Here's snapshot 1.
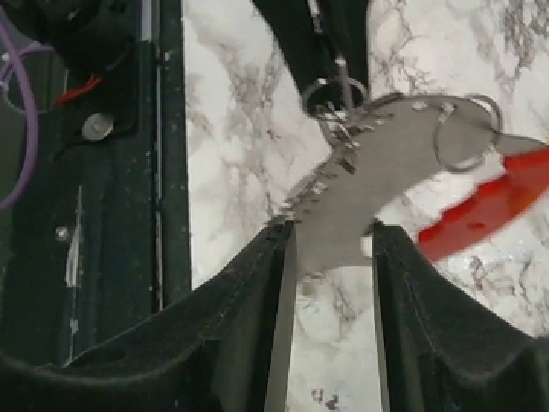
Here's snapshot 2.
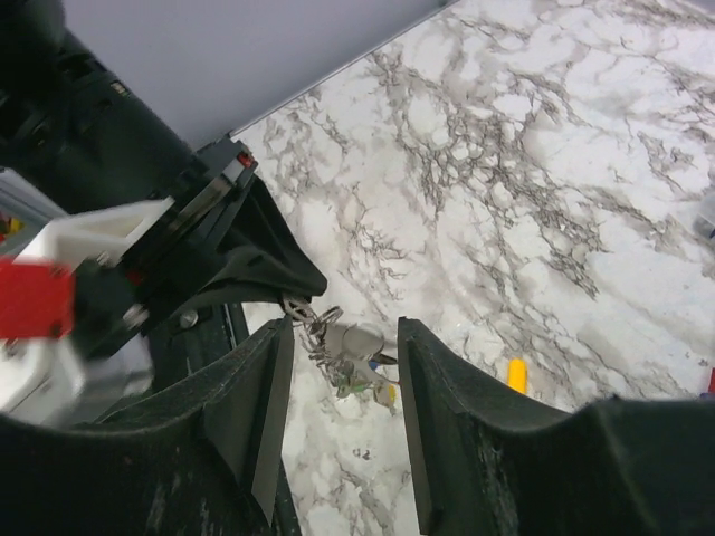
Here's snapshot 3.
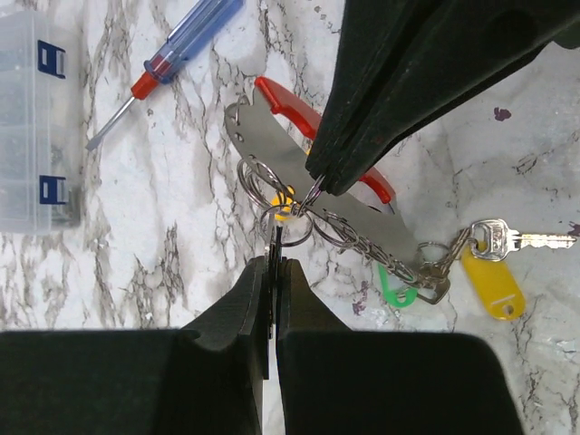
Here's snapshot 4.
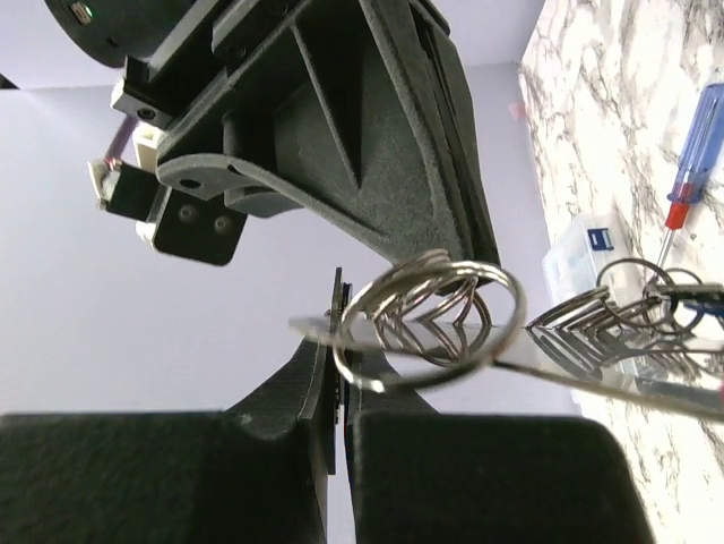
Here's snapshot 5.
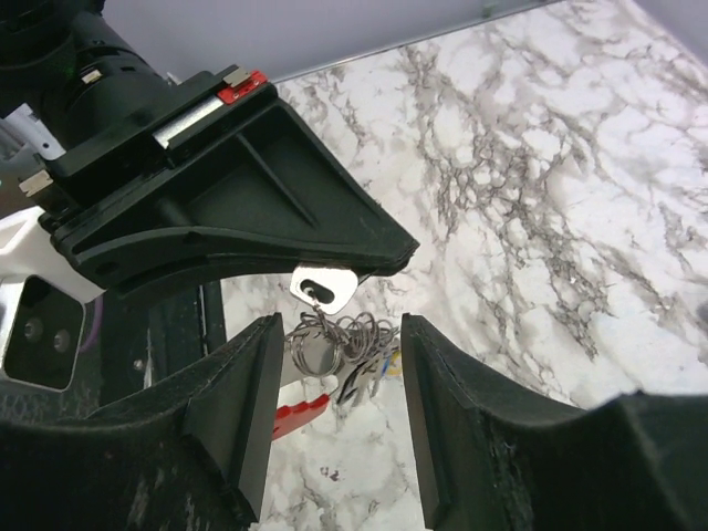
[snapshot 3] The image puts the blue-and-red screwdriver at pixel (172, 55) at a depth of 28.6 cm.
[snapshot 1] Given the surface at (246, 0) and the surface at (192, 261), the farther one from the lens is the surface at (246, 0).
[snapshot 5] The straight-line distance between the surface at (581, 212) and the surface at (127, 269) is 51.0 cm.
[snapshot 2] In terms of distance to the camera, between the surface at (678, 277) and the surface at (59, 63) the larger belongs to the surface at (678, 277).
